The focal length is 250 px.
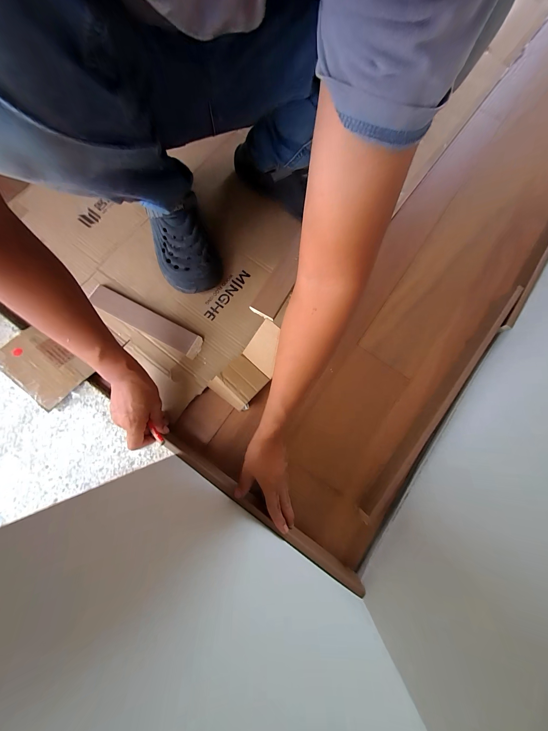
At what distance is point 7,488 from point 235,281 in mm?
602

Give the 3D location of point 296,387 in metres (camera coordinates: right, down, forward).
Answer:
(0.031, 0.031, 0.355)

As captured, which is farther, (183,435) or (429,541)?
(183,435)

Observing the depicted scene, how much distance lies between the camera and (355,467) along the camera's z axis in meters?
0.510

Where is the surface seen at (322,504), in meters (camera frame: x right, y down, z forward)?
(0.094, 0.270, 0.494)

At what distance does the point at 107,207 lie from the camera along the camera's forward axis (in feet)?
1.899

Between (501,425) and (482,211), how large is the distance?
0.557 m

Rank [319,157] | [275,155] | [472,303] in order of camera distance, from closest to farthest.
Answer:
[319,157] < [275,155] < [472,303]

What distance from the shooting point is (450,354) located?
21.19 inches

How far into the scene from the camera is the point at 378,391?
20.90 inches

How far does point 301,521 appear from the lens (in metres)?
0.481

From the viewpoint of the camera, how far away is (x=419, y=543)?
0.399m

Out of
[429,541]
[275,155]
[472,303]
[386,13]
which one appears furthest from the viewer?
[472,303]

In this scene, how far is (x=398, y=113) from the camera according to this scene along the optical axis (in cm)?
16.5

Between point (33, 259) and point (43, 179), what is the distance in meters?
0.164

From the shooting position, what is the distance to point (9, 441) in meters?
0.505

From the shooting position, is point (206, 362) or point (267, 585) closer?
point (267, 585)

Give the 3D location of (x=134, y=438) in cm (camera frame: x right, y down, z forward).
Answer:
(-22.7, 11.9, 41.5)

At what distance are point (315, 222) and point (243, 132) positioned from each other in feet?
2.057

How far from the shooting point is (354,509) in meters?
0.482

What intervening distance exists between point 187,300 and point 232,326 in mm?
114

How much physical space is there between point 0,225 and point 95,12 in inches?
9.68

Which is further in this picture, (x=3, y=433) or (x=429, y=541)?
(x=3, y=433)
